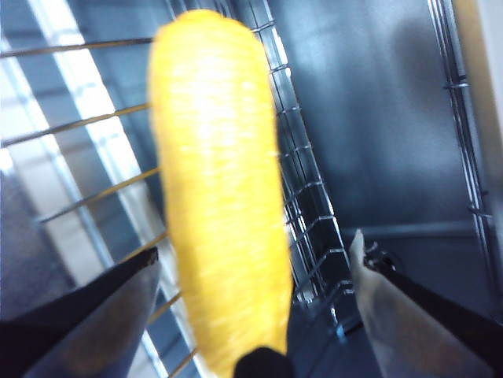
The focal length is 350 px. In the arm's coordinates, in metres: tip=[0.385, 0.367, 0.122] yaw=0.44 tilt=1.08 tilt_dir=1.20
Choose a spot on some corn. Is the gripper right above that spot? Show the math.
Corn: pixel (221, 213)
Where the gripper would land: (257, 256)
Offset right in the picture ≈ -0.024 m
Offset up in the picture ≈ 0.011 m
Picture right, in the arm's axes = (cos(yaw), sin(yaw)) = (cos(0.44), sin(0.44)) = (0.905, 0.426)
Picture up, in the arm's axes = (-sin(yaw), cos(yaw)) = (-0.426, 0.905)
Move = offset right × picture right + offset up × picture up = -0.024 × (0.905, 0.426) + 0.011 × (-0.426, 0.905) = (-0.026, 0.000) m
Goal = tip + move = (0.385, 0.367) + (-0.026, 0.000) = (0.359, 0.367) m
Distance to move = √((-0.026)² + 0.000²) = 0.026 m
Lined up (within 0.02 m)? 0.026 ≥ 0.02, so no
